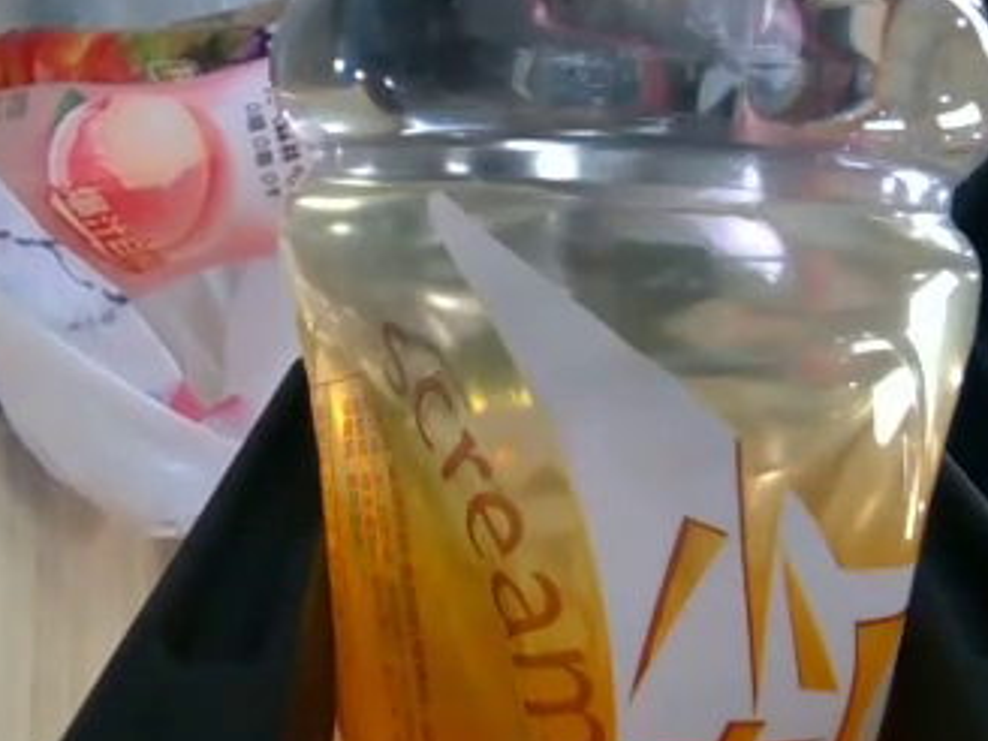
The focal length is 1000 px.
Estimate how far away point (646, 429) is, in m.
0.076
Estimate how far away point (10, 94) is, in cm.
29.3
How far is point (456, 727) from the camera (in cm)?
8.5
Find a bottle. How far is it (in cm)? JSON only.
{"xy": [643, 88], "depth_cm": 7.7}
